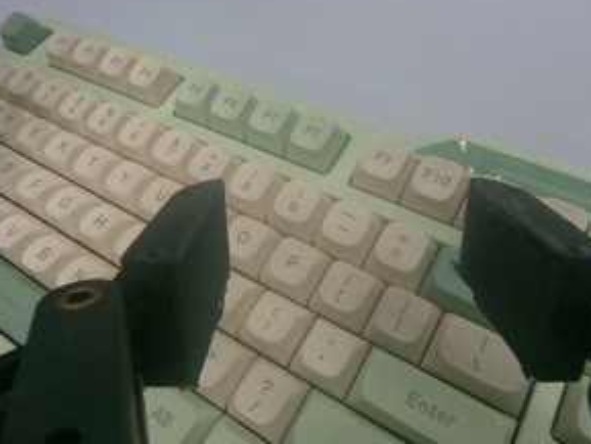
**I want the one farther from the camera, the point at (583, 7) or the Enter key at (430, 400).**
The point at (583, 7).

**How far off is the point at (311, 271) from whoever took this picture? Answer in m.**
0.137 m.

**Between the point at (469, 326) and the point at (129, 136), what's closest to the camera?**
The point at (469, 326).

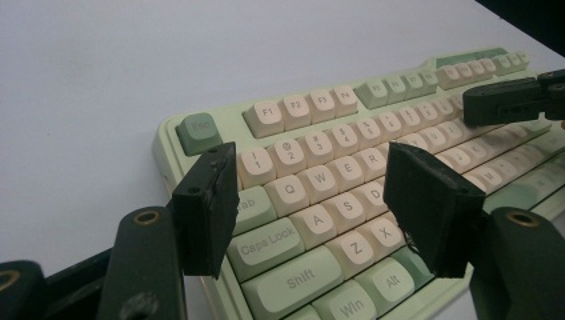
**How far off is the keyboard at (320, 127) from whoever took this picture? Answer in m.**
0.175 m.

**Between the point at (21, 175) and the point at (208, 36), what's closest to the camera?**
The point at (21, 175).

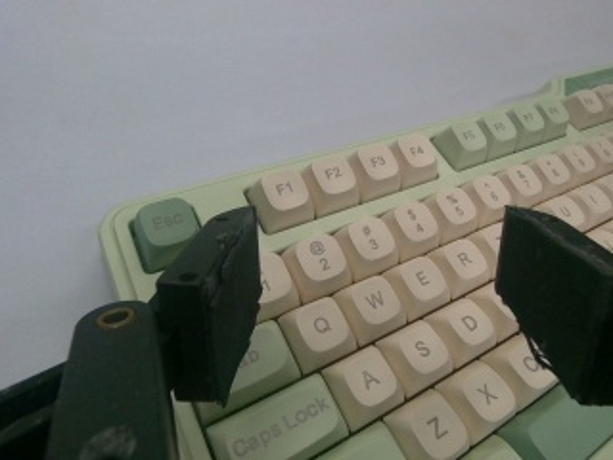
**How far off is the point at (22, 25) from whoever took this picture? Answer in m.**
0.237 m.

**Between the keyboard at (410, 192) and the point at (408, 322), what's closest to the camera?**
The point at (408, 322).

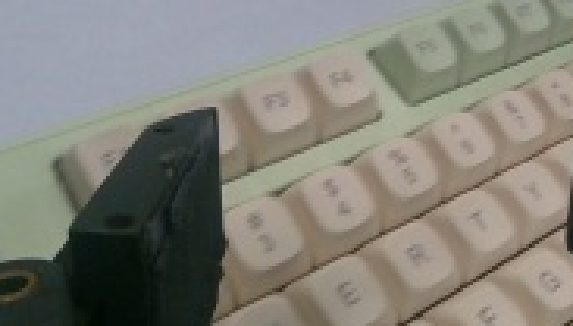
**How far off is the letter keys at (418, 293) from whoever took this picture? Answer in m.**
0.140 m.

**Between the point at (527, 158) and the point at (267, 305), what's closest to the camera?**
The point at (267, 305).

